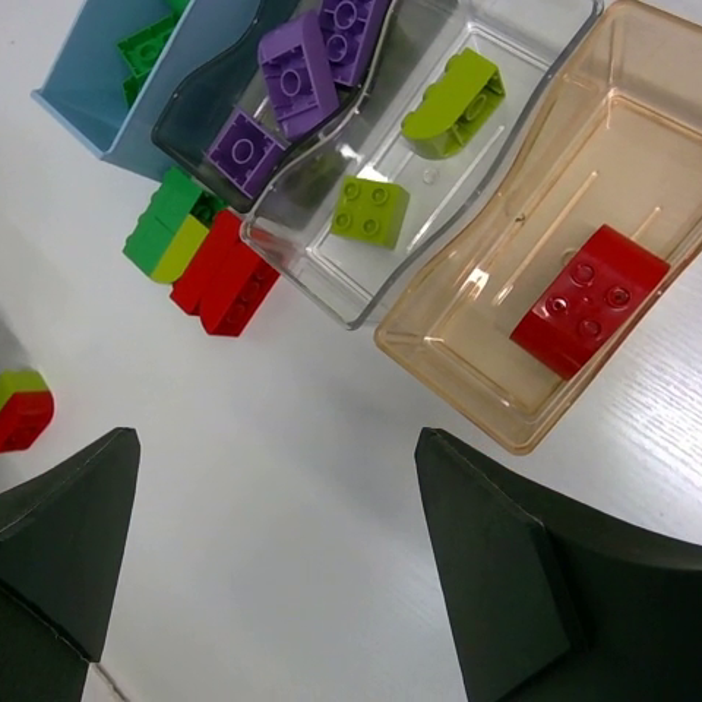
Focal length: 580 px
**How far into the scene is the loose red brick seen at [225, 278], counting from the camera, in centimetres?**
32.6 centimetres

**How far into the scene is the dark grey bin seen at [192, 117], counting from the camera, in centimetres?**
32.7 centimetres

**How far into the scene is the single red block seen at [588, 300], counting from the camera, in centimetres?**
23.3 centimetres

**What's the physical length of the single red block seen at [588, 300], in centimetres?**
6.0 centimetres

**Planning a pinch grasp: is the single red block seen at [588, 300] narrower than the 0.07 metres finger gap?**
yes

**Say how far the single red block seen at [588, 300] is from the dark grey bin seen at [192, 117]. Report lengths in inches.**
9.1 inches

